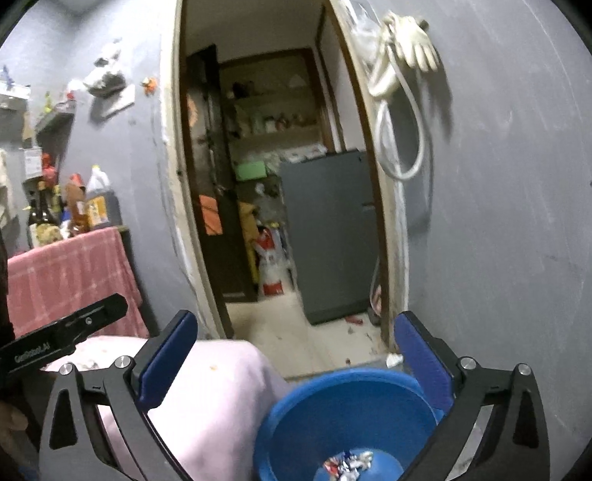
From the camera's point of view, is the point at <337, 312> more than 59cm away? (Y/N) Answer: Y.
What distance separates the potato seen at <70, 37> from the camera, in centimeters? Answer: Can't see any potato.
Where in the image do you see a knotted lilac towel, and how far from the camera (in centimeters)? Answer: Not in this picture.
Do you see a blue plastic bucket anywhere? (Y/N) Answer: Y.
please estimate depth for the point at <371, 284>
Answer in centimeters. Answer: 120.1
